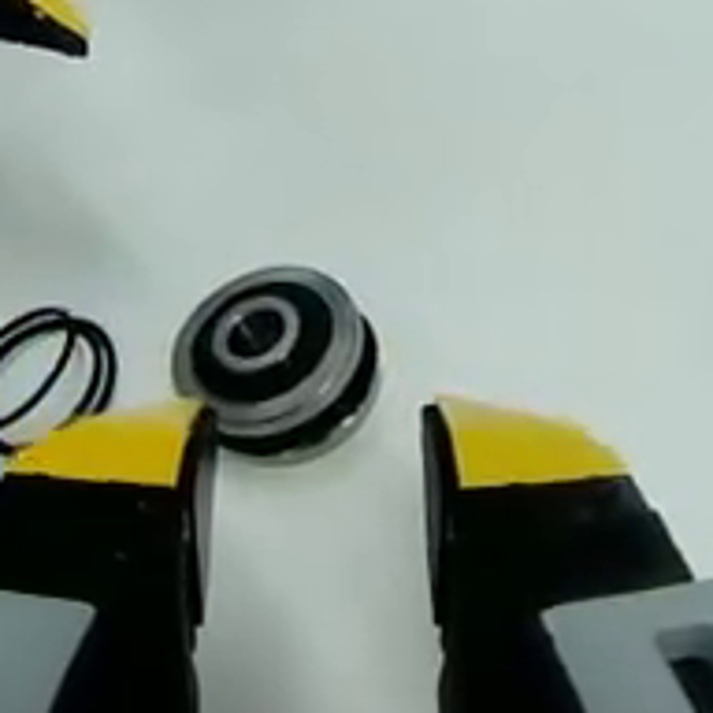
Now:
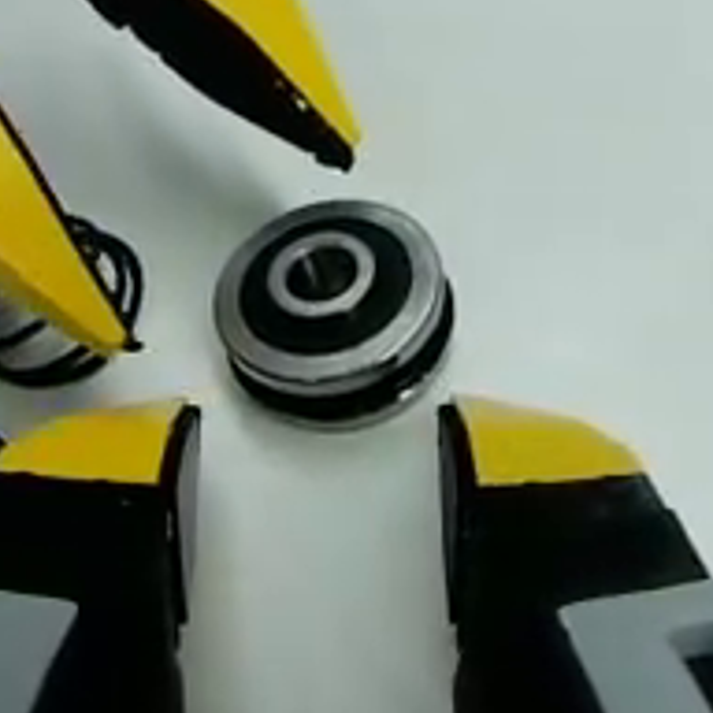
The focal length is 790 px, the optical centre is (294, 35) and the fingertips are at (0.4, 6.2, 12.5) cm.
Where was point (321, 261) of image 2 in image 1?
[255, 323]
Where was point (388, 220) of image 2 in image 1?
[310, 280]
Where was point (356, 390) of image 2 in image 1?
[298, 427]
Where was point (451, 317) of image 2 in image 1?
[373, 358]
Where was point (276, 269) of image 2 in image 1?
[218, 333]
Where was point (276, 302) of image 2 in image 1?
[220, 361]
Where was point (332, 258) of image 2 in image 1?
[264, 319]
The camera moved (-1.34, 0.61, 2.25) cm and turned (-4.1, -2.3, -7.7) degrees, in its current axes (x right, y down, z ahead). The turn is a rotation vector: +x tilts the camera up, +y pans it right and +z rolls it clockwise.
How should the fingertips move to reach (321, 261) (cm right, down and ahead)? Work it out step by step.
Same point in image 1: (255, 323)
Lens distortion: too large to triangulate
Depth ~ 13.8 cm
Right of the camera ~ 0.5 cm
Down from the camera ~ 4.1 cm
Offset = (right, down, depth) - fingertips = (0.5, 4.1, 13.8) - (0.4, 6.2, 12.5) = (0.1, -2.1, 1.3) cm
If I closed now, would that point be between the fingertips? no
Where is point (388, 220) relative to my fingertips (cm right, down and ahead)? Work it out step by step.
Same point in image 1: (310, 280)
Lens distortion: small
Without the rotation = (310, 280) rotated by (4.1, 2.3, 7.7) degrees = (312, 222)
Parallax in x = 312 - 388 = -76 px
Pixels from centre = 312 - 294 = 18 px
Depth = (focal length * move right - pixels from centre * move ahead) / parallax = (790 * (-1.34) - 18 * 2.25) / (-76) = (-1058.6 - 40.5) / (-76) = -1099.1 / (-76) = 14.5 cm
Right of the camera = (x - centre x) * depth / focal length = (388 - 294) * 14.5 / 790 = 1.7 cm
Down from the camera = (y - centre y) * depth / focal length = (220 - 35) * 14.5 / 790 = 3.4 cm
Offset = (right, down, depth) - fingertips = (1.7, 3.4, 14.5) - (0.4, 6.2, 12.5) = (1.3, -2.8, 2.0) cm
If I closed now, would that point be between the fingertips? no
